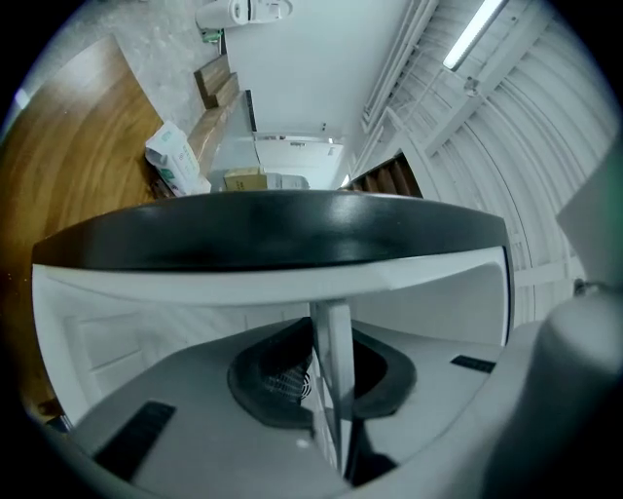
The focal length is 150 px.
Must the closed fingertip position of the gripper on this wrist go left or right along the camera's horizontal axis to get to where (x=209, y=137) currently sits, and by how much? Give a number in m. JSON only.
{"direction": "left", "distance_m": 1.035}

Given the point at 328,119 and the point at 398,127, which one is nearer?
the point at 398,127

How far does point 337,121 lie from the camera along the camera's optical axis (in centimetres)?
252.9

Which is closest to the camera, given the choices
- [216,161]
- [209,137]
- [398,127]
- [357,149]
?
[209,137]

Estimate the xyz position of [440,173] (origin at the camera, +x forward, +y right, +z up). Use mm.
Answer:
(1426, 1627, 948)

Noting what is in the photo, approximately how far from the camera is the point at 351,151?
132.60 inches

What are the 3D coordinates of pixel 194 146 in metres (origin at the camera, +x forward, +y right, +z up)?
(1.007, -1.143, 0.966)

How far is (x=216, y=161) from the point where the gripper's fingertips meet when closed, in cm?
186.6

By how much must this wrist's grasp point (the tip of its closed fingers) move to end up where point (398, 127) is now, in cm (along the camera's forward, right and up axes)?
(155.4, 126.8, 187.0)

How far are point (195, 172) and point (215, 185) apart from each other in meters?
1.27

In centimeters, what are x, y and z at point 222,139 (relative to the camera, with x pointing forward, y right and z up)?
(133.8, -107.6, 127.0)

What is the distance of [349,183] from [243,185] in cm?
190.1

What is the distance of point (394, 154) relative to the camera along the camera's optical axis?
76.22 inches

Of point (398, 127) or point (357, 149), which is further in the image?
point (357, 149)

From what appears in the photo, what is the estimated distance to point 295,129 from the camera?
104.63 inches

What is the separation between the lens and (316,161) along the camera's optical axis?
3559mm

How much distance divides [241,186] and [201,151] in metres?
0.65

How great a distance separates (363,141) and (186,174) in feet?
12.01

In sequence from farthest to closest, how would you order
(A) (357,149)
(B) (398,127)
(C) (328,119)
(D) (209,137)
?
(A) (357,149) > (C) (328,119) > (B) (398,127) > (D) (209,137)

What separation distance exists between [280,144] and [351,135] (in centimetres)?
166.3

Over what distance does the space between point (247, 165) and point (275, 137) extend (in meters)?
0.97

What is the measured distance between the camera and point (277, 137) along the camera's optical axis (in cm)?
273.4

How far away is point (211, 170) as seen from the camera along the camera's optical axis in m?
1.20

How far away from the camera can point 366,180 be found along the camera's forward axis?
238.5 centimetres

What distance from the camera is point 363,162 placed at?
2.84m
